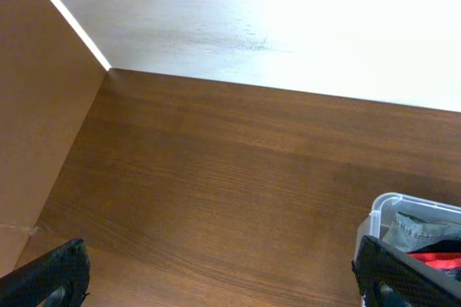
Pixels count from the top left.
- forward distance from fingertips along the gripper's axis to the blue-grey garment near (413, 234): 23 cm
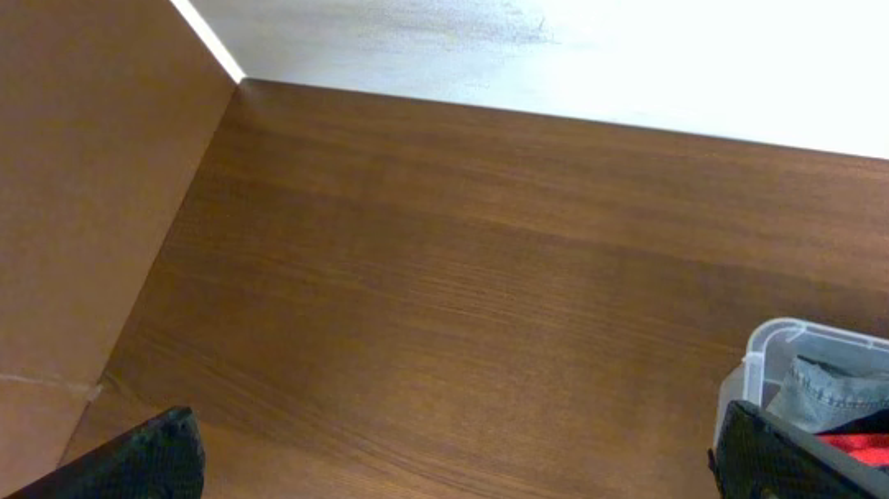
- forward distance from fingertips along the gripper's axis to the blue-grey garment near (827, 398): 23 cm
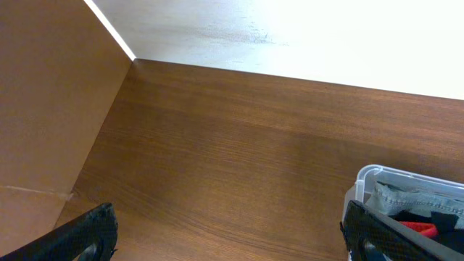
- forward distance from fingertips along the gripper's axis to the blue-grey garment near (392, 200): 23 cm
